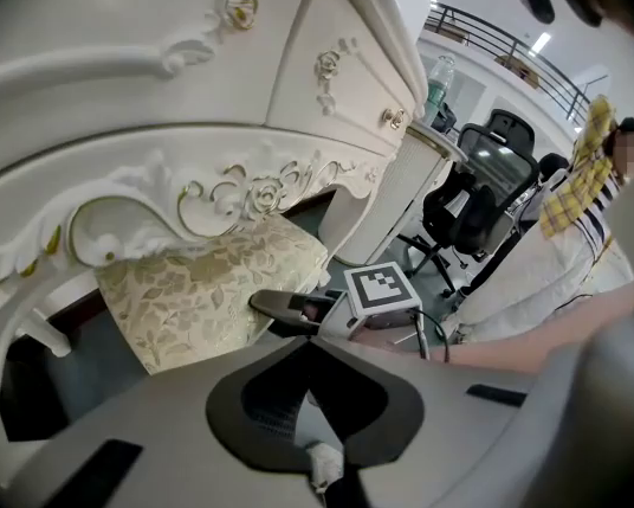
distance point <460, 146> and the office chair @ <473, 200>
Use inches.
13.4
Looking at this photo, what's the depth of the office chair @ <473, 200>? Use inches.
32.0
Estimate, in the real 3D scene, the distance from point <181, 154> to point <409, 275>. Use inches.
50.8
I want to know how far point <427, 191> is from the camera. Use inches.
29.2
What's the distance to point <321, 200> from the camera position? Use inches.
52.1
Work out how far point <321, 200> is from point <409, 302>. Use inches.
49.2
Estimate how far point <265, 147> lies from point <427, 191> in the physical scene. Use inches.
34.1
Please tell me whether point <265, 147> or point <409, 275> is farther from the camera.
point <409, 275>
